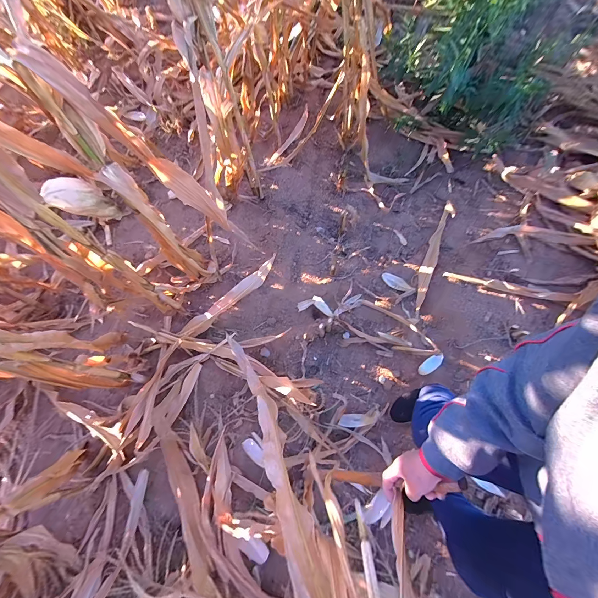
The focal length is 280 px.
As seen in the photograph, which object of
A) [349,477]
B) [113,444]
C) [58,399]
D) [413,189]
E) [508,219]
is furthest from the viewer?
[413,189]

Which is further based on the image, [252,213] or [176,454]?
[252,213]

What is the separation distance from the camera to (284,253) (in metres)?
1.42

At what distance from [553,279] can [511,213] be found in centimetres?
37.6

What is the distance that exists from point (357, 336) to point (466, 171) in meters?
1.18

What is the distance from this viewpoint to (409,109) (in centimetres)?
169.0

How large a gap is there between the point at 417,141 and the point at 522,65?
1.869 feet

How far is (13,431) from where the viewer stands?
115.6cm

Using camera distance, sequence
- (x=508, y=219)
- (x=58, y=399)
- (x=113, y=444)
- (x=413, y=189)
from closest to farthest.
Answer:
(x=113, y=444), (x=58, y=399), (x=508, y=219), (x=413, y=189)

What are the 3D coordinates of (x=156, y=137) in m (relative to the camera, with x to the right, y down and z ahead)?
(-0.998, -1.132, 1.939)

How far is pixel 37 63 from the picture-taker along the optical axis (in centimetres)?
55.0

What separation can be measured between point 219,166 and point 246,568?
5.430 ft

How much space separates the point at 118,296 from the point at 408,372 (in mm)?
1253

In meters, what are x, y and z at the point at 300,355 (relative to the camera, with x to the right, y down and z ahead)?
(0.007, 0.246, 1.212)

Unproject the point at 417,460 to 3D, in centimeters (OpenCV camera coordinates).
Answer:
(18.9, 25.7, 44.3)

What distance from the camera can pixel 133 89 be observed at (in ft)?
6.68

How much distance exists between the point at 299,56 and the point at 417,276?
1.81 metres

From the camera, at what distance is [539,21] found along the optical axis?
5.671 ft

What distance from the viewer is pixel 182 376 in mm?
1190

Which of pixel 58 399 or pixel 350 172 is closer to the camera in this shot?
pixel 58 399

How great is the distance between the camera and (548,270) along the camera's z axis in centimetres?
125.6

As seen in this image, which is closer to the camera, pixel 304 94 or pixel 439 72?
pixel 439 72

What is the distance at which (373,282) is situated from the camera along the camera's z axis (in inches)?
51.61
